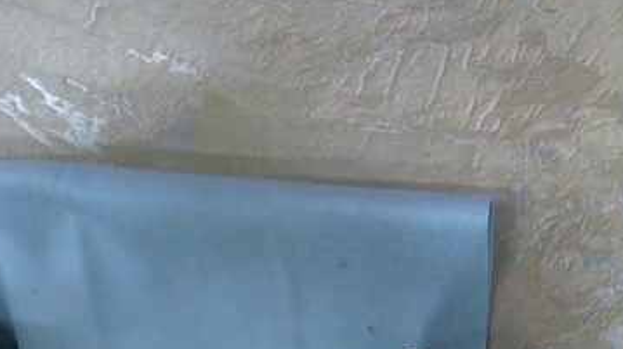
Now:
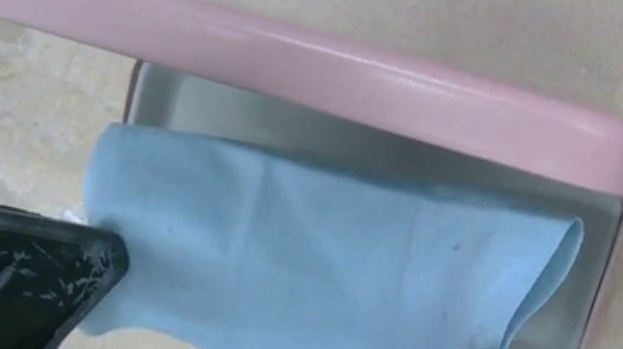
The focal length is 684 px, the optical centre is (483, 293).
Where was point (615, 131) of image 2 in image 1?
moved
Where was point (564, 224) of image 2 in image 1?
moved
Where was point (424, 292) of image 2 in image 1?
moved
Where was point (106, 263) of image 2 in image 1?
moved
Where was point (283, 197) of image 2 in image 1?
moved
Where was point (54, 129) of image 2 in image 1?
out of view
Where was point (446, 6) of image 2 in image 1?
out of view
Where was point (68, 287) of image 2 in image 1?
moved
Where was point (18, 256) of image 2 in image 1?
moved
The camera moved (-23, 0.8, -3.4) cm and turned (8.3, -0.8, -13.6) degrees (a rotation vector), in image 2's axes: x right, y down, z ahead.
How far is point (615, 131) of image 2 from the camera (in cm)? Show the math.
In image 1: it moved, so can't triangulate
Depth ≈ 12.9 cm
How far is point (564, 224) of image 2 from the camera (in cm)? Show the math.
In image 1: it moved, so can't triangulate
Depth ≈ 15.3 cm
